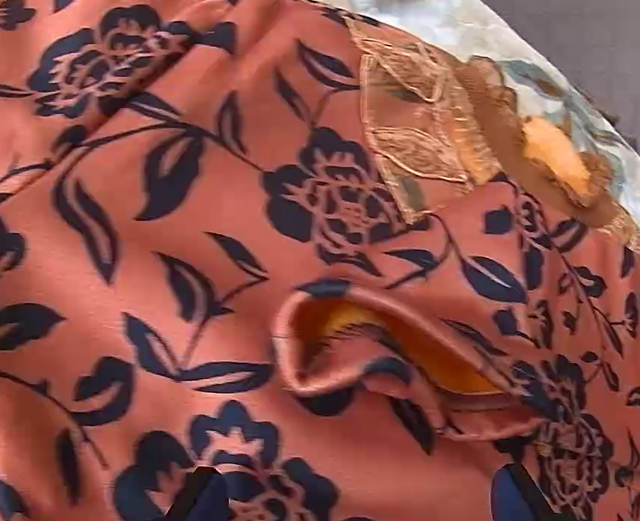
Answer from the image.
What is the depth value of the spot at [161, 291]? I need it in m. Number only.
0.15

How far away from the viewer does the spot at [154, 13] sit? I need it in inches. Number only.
8

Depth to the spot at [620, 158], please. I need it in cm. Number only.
38

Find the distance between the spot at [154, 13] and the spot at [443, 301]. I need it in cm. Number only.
20

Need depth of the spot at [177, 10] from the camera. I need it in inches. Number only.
8

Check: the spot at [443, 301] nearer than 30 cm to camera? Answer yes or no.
yes

